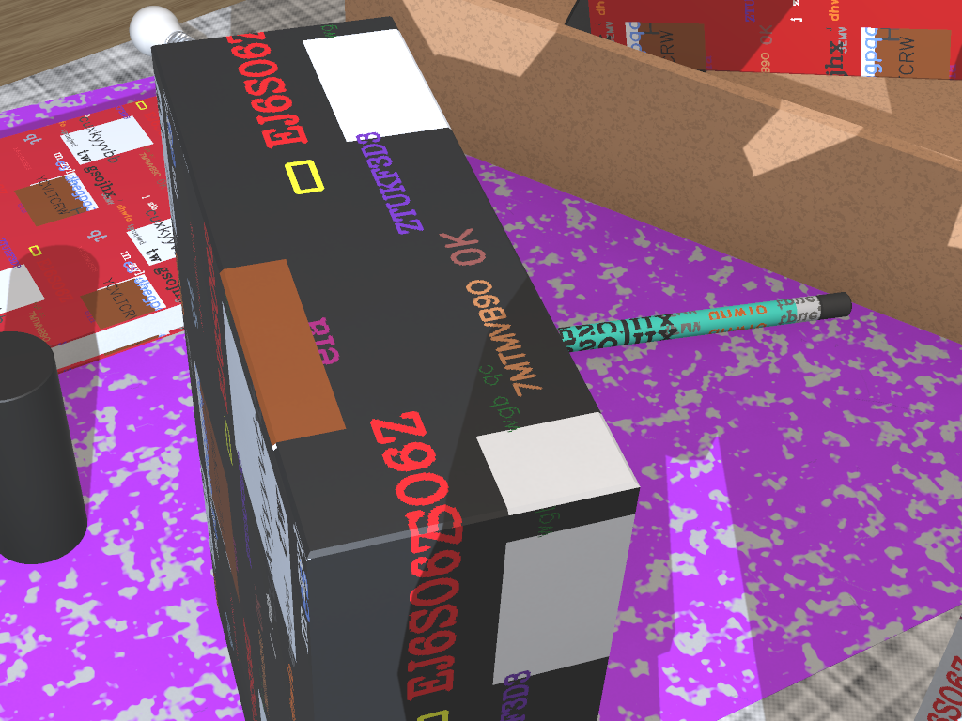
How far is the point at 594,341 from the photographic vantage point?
56.6cm

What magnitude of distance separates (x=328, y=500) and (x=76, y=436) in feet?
1.019

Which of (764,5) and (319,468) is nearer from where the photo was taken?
(319,468)

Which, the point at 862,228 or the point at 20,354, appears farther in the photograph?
the point at 862,228

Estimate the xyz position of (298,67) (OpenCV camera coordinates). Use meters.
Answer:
(-0.041, -0.065, 0.331)

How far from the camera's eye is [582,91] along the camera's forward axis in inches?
23.93

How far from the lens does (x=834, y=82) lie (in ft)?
2.342

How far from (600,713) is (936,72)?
12.54 inches

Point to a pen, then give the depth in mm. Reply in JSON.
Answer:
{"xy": [705, 321], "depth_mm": 575}

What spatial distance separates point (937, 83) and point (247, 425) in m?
0.530

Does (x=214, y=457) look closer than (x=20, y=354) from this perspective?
Yes

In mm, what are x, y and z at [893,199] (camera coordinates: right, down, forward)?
(156, -61, 563)

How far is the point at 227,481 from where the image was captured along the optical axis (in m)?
0.348

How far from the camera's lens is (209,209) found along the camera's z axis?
29.3cm

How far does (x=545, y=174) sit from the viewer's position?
2.115 ft

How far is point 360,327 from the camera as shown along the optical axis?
10.64 inches

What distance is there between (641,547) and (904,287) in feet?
0.544

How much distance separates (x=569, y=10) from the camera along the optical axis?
750 millimetres
